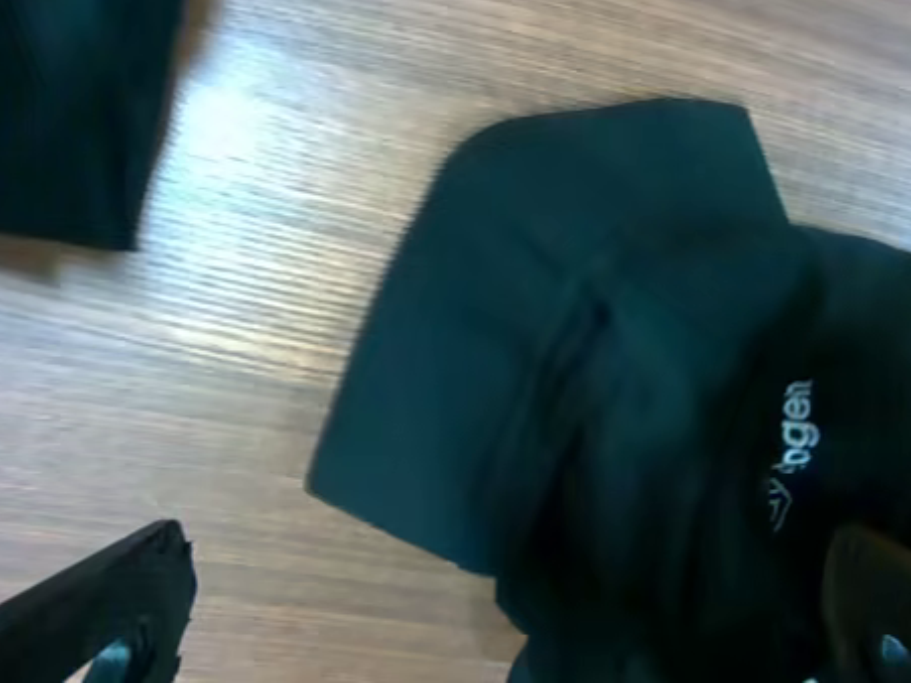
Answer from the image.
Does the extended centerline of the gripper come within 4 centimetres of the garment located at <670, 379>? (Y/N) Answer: N
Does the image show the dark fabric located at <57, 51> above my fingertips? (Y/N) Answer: Y.
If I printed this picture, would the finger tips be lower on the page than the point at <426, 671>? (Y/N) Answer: N.
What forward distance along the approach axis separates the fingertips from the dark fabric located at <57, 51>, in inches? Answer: About 4.0 inches along the axis.
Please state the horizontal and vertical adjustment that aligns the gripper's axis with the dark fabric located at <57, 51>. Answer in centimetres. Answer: The in-plane displacement from the gripper axis to the dark fabric located at <57, 51> amounts to 11.2 centimetres to the left and 6.2 centimetres up.
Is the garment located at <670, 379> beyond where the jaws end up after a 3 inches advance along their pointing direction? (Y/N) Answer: Y
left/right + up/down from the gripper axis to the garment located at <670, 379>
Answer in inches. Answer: In the tool frame, pointing the fingers straight at the garment located at <670, 379> calls for a shift of 2.0 inches to the right and 1.5 inches down.
